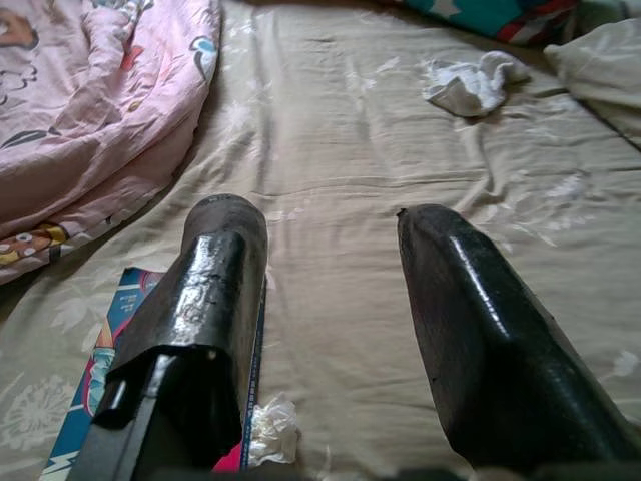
Prompt: Estimate the camera's range to the spot at <327, 393>. (in centimeters) Roughly is fine. Number only.
Response: 35

Prompt: Find a small crumpled white scrap and give the pixel.
Response: <267, 432>

